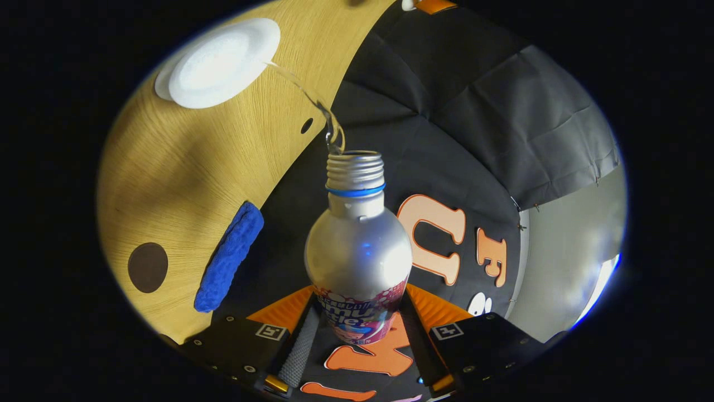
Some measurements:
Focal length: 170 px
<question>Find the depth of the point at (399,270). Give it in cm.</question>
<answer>9 centimeters from the camera.</answer>
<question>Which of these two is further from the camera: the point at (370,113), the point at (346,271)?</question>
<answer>I think the point at (370,113).</answer>
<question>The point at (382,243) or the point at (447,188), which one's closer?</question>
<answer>The point at (382,243) is nearer the lens.</answer>
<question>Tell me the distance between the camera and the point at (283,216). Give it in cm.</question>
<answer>Maybe 42 centimeters.</answer>
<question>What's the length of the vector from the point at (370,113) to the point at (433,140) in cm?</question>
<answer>Looks like 22 centimeters.</answer>
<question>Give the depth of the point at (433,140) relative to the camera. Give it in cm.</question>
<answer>43 centimeters from the camera.</answer>
